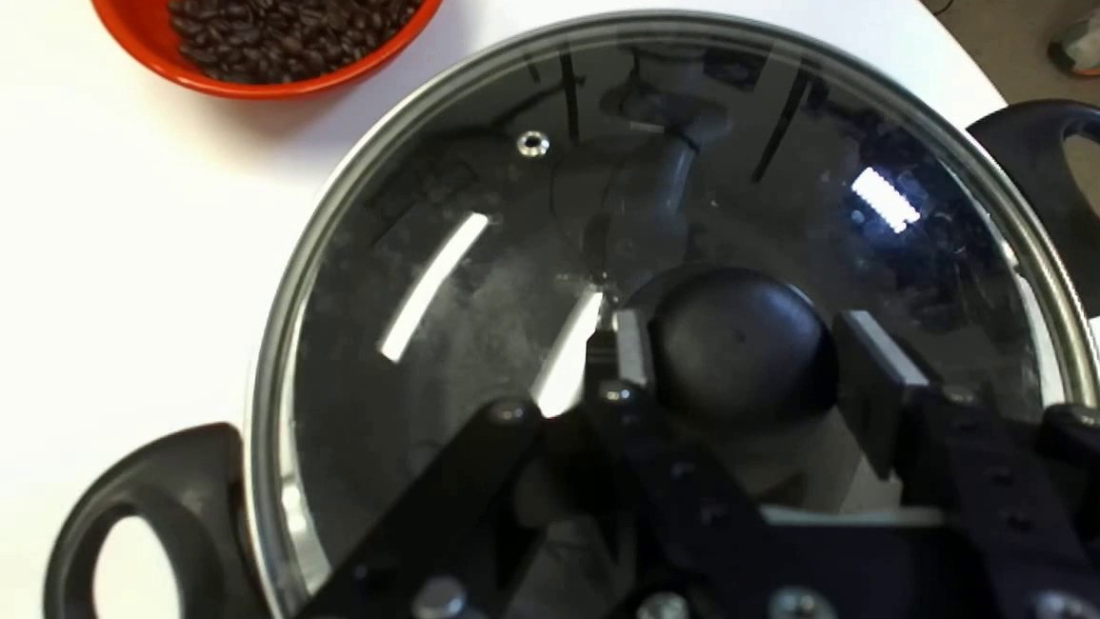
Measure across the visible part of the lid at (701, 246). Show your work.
Real size ≈ 23.9 cm
Edge pixels: (260, 359), (997, 171)
Size in pixels = √((997 - 260)² + (359 - 171)²) = 761 px
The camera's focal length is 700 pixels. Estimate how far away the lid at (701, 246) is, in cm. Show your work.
Distance = focal length · real size / size in pixels = 700 · 23.9 / 761 = 22.0 cm
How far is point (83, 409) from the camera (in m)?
0.32
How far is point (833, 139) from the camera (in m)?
0.24
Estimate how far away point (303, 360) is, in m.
0.21
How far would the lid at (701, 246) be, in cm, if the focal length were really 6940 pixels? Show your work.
Distance = focal length · real size / size in pixels = 6940 · 23.9 / 761 = 218.0 cm
